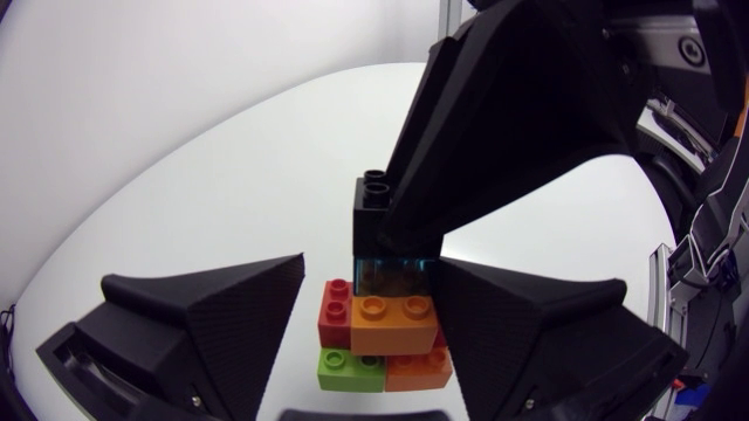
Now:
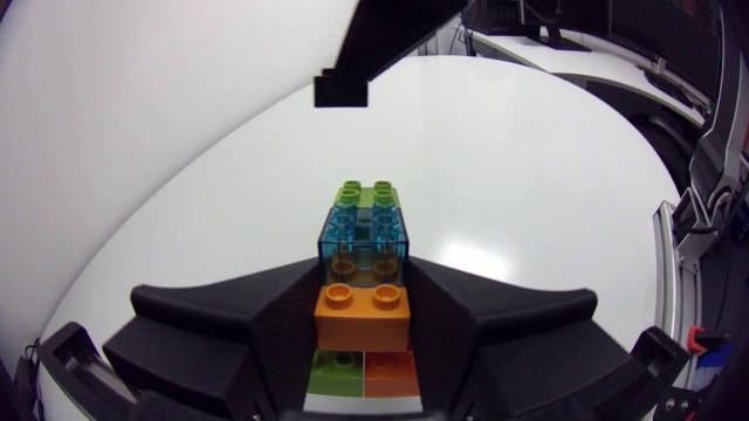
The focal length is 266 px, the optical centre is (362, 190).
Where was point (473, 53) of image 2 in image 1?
hidden
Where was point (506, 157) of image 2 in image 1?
hidden
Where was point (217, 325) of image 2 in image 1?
on the gripper
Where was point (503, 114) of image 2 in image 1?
hidden
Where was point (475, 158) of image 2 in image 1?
hidden
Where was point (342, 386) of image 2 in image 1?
on the gripper
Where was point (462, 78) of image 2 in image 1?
hidden
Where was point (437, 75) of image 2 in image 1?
hidden
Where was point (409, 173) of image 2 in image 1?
hidden
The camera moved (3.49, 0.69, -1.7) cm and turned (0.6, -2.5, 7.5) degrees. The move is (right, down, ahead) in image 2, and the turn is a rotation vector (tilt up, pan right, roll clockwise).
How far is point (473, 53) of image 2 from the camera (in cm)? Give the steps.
Same point in image 1: hidden, so can't triangulate
Depth ≈ 116.3 cm
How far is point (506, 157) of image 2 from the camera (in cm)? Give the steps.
Same point in image 1: hidden, so can't triangulate
Depth ≈ 36.7 cm
